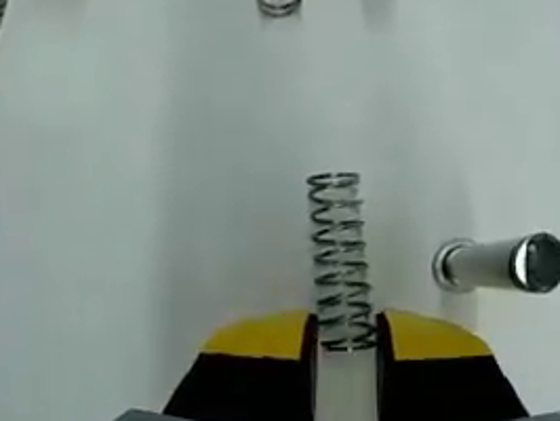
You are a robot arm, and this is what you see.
Question: I need to know: is pixel [333, 7] over 7 cm from the camera?
Answer: yep

Question: whats closer to the camera the upright grey metal pin near [502, 262] or pixel [504, 299]
Answer: the upright grey metal pin near [502, 262]

Question: Of pixel [523, 259] and pixel [310, 99], which sits deeper in the scene?
Answer: pixel [310, 99]

Question: How far away does pixel [302, 293] sit from the point where this was shot?
Answer: 13.0 cm

Question: Distance of pixel [365, 281] relative to the upright grey metal pin near [502, 262]?
Answer: 5.3 cm

Question: Please report the distance between the lens and pixel [302, 5].
Answer: 14.4 cm

